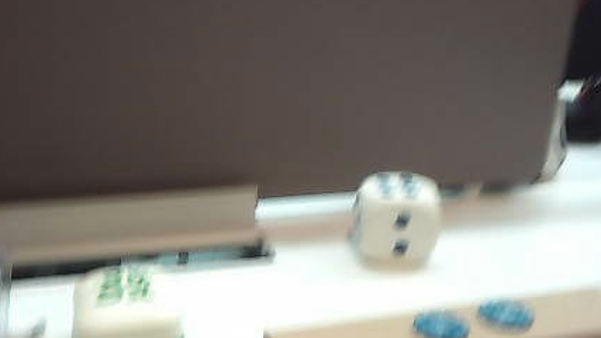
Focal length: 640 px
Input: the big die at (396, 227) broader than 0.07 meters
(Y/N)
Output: Y
